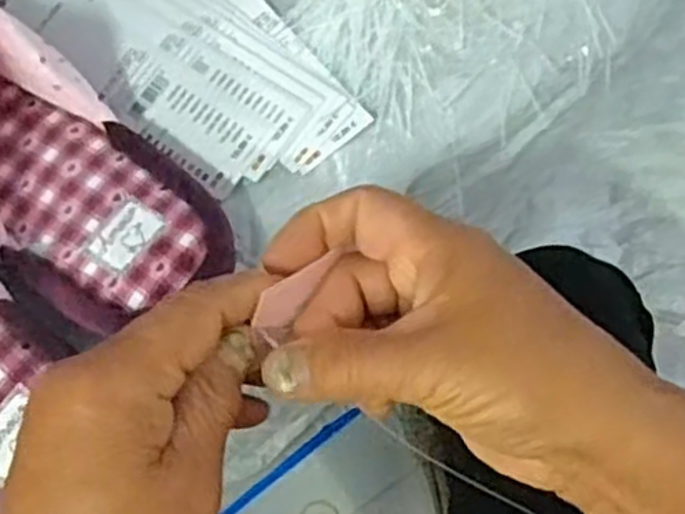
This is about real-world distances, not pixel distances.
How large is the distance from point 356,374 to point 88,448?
0.285 ft

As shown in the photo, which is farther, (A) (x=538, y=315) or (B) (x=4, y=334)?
(B) (x=4, y=334)

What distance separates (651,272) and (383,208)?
0.470m

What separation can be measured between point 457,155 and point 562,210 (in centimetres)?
26.6

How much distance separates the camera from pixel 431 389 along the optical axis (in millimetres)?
273

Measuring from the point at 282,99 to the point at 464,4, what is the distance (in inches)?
4.25

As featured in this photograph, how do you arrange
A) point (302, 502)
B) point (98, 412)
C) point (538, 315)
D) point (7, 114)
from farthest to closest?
point (302, 502)
point (7, 114)
point (538, 315)
point (98, 412)

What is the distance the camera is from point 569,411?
266 mm

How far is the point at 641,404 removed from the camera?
0.267 metres

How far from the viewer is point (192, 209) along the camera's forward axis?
37.9 centimetres

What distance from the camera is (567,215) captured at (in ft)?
2.189

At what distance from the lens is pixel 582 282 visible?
1.644 feet

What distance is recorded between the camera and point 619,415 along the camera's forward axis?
0.265 metres

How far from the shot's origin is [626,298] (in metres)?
0.504

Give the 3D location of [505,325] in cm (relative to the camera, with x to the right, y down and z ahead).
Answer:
(5.2, 2.2, 27.4)

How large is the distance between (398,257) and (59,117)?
0.627ft

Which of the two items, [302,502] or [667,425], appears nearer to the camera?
[667,425]

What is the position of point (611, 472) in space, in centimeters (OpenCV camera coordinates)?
(8.5, 6.8, 27.4)

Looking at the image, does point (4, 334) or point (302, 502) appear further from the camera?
point (302, 502)

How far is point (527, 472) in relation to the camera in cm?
28.6

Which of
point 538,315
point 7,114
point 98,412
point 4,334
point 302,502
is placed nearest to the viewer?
point 98,412

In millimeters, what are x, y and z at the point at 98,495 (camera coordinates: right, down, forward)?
(-70, 68, 243)

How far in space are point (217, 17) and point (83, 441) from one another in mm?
259
